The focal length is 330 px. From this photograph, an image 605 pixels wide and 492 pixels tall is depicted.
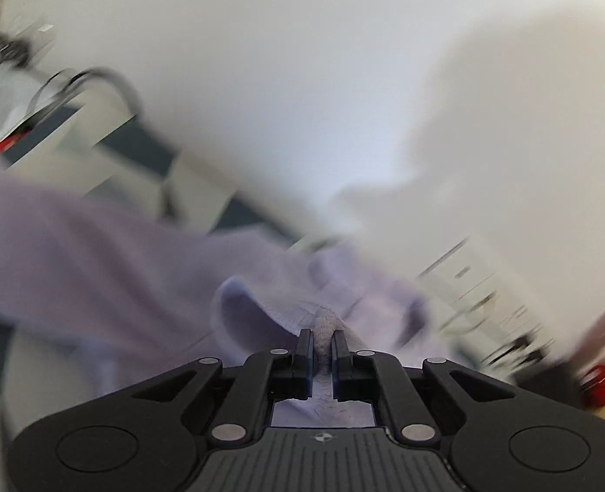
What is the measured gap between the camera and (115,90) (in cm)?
34.6

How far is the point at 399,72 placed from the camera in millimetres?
317

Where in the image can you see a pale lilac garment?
(102, 252)

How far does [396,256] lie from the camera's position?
1.534 feet

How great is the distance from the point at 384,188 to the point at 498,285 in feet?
0.888

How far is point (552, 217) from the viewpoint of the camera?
0.390 metres

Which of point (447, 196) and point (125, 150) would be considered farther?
point (447, 196)

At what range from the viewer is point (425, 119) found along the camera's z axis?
346 mm

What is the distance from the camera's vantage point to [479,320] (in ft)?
1.735

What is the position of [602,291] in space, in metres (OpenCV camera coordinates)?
(0.613, 0.084, 0.455)

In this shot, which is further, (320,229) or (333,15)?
(320,229)

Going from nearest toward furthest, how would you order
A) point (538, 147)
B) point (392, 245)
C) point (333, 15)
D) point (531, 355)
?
1. point (333, 15)
2. point (538, 147)
3. point (392, 245)
4. point (531, 355)

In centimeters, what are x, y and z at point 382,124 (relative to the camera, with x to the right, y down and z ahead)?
(9.1, -14.3, 35.8)

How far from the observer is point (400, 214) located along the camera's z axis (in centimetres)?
42.7

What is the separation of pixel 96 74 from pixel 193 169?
0.697 feet

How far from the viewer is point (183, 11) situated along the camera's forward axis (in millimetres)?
291

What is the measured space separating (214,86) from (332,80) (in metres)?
0.139

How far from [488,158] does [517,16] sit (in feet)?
0.639
